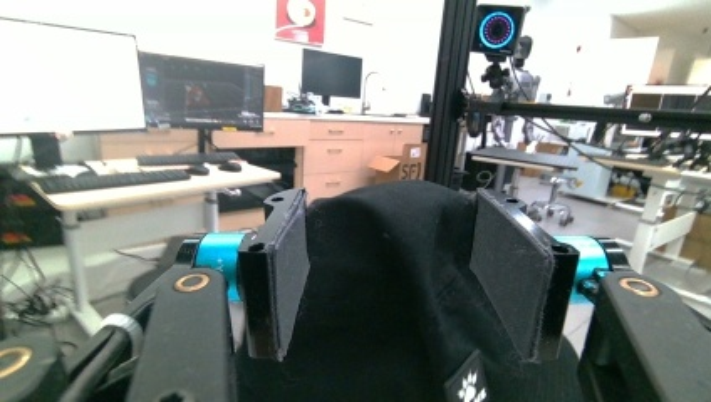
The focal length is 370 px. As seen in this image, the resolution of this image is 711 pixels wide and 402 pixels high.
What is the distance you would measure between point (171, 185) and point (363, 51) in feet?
8.665

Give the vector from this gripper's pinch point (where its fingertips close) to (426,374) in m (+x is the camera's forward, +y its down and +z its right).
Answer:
(0.084, 0.087, 0.029)

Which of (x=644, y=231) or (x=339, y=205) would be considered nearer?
(x=339, y=205)

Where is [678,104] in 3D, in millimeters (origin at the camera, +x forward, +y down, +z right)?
(2243, -598, 2002)

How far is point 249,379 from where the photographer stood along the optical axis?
8.63 inches

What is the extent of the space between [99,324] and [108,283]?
47.7cm

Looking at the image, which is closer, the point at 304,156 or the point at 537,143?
the point at 304,156

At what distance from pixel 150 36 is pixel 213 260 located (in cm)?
294.8

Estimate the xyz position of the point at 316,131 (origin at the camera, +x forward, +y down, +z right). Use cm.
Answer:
(280.0, -53.3, -30.5)

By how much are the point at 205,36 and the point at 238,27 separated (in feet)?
0.907

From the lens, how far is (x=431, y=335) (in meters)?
0.197

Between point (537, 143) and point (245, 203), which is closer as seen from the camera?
point (245, 203)

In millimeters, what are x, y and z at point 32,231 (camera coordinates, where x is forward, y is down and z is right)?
(2028, 175, -1815)

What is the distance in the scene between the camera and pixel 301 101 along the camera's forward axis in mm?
2860

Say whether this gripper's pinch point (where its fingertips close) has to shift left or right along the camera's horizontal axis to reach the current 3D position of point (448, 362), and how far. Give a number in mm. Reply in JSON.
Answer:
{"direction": "right", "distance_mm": 40}

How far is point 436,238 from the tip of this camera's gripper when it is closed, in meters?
0.108

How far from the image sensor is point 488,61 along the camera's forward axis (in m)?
1.125

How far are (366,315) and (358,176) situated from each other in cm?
296.6

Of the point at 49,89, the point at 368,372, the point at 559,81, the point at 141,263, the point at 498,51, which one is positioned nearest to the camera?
the point at 368,372

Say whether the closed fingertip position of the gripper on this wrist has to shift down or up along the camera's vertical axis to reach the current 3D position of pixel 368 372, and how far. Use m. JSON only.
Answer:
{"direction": "down", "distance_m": 0.090}

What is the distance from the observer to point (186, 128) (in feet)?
5.366

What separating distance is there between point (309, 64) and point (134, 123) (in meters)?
1.933

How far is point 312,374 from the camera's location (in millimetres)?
213

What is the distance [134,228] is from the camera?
1.607 metres

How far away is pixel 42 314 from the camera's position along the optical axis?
1.472 metres

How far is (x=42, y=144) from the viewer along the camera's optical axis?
1298 millimetres

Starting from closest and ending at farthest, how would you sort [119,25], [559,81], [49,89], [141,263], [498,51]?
[498,51] → [49,89] → [141,263] → [119,25] → [559,81]
